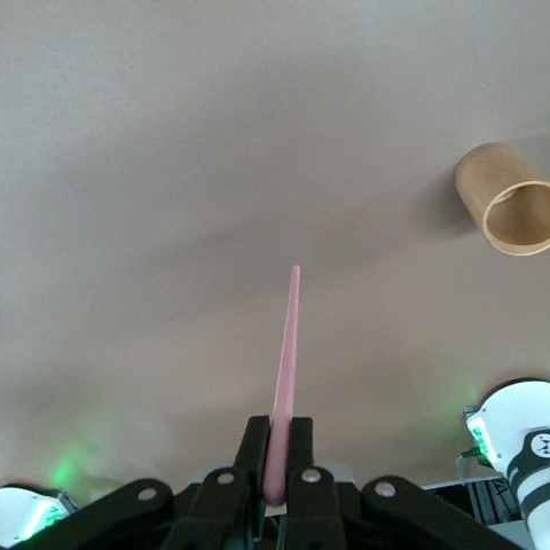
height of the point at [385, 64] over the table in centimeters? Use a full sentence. The point at [385, 64] is 0.0 centimetres above the table.
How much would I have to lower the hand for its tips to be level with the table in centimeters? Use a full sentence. The fingertips are 41.9 centimetres off the table.
